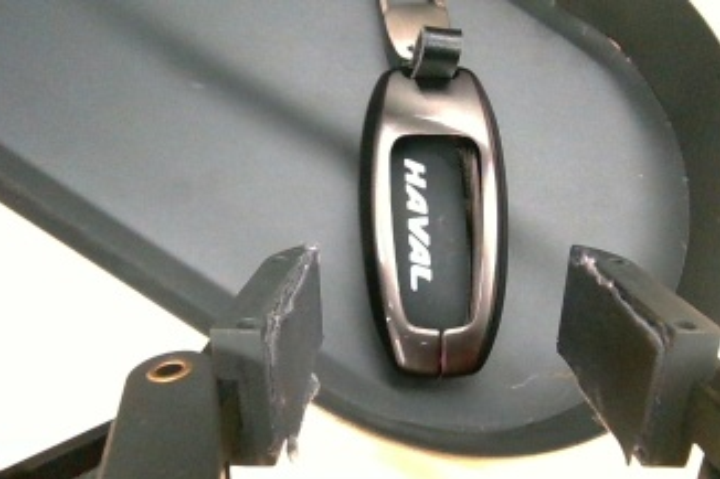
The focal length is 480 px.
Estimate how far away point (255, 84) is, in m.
0.153
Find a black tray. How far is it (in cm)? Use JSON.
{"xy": [151, 120], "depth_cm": 15.0}
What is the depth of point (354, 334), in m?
0.146
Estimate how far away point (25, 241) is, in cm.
14.4
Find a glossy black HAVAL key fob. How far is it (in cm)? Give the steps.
Position in the image: (433, 248)
Opposite edges: (432, 82), (432, 376)
Size in pixels = 376 - 82 = 294 px
Real size: about 8.6 cm
Depth = focal length * real size / size in pixels = 480 * 8.6 / 294 = 14.0 cm
